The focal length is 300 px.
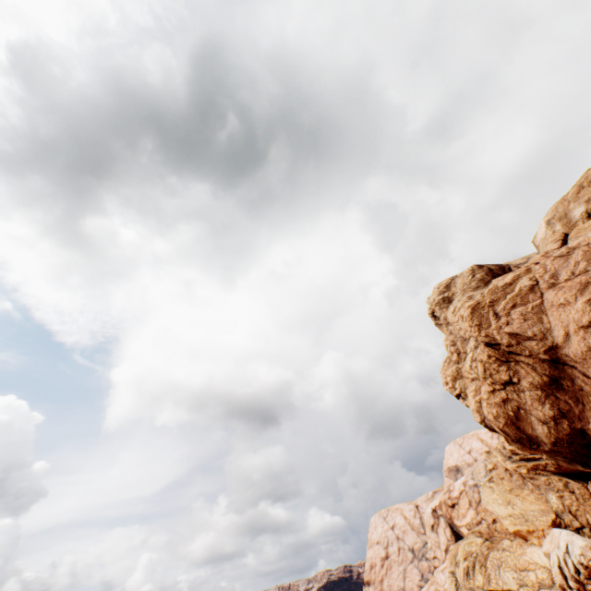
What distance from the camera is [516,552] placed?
5734 cm

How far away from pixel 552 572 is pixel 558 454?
53.0m

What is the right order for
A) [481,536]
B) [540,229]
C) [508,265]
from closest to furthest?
[540,229] < [508,265] < [481,536]

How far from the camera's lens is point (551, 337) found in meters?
18.4

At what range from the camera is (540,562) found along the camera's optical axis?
176 feet

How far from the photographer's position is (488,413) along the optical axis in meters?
22.2

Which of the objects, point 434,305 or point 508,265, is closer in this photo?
point 508,265

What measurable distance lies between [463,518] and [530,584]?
2793 cm

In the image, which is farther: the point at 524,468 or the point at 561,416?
the point at 524,468

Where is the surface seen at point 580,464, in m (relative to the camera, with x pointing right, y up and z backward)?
(19.79, -11.77, -20.53)

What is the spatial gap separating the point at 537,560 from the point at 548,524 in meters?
8.02

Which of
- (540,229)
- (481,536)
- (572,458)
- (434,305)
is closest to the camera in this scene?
(572,458)

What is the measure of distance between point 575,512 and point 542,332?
5456cm

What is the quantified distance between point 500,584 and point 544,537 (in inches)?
483

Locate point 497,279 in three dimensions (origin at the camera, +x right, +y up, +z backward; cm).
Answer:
(1572, 126, -2302)

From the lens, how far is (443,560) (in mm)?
79812

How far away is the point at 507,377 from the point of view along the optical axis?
20875mm

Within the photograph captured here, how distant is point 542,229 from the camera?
29969 mm

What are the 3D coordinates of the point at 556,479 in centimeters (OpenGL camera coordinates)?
(4398, -3105, -4981)

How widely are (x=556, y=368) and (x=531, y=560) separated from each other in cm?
6347

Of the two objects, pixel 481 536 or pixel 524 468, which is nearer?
pixel 524 468

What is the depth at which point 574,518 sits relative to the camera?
1940 inches

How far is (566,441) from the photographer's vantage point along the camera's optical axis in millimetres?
18750
